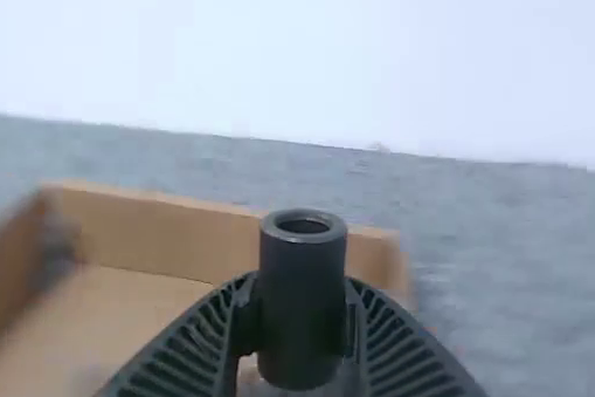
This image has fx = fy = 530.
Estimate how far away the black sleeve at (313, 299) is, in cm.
11.1
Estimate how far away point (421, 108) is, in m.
0.335
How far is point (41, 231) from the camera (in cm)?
22.3
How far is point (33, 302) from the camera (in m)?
0.222
